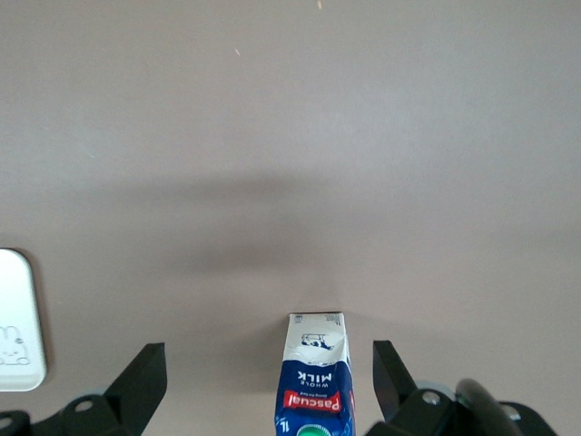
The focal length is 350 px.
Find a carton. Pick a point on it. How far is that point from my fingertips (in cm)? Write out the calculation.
Where the fingertips would meet: pixel (269, 347), depth ≈ 16.4 cm
Carton: pixel (315, 406), depth ≈ 32.6 cm
Ahead = object depth - fingertip depth = 32.6 - 16.4 = 16.2 cm
Right of the fingertips ≈ 3.2 cm
Down from the fingertips ≈ 11.5 cm
Distance = sqrt(ahead^2 + right^2 + down^2) = sqrt(16.2^2 + 3.2^2 + 11.5^2) = 20.1 cm
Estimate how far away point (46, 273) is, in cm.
50.5
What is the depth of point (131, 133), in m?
0.463
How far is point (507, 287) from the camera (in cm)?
47.3
